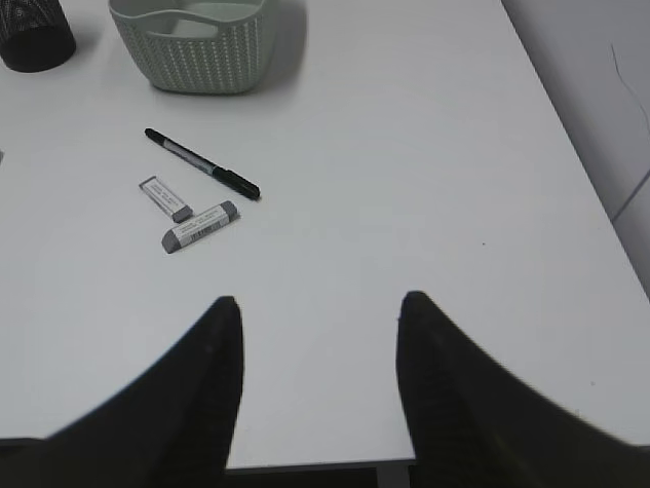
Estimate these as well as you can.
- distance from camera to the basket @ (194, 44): 460 mm
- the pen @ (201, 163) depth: 454 mm
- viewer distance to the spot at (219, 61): 475 mm
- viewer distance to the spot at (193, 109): 509 mm
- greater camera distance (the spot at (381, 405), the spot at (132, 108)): the spot at (132, 108)
